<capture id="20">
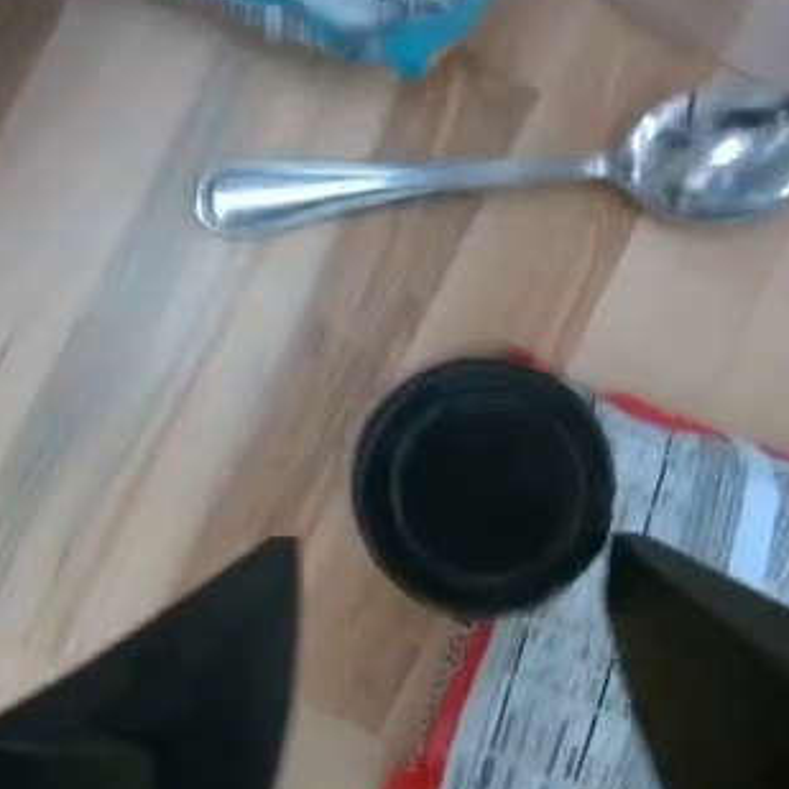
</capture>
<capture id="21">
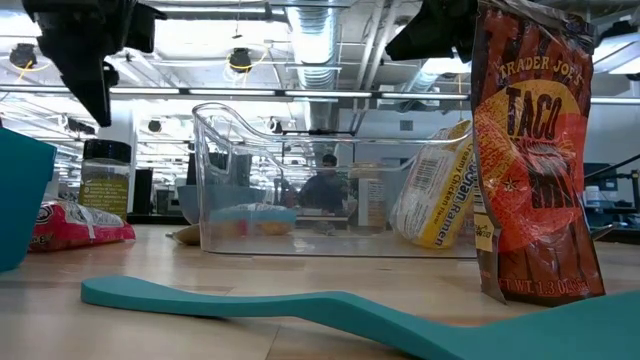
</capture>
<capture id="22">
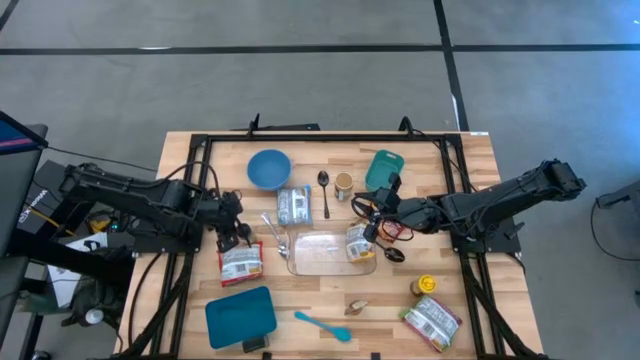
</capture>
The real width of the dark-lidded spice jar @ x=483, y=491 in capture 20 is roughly 0.045 meters.
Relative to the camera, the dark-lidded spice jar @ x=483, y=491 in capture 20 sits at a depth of 0.140 meters.
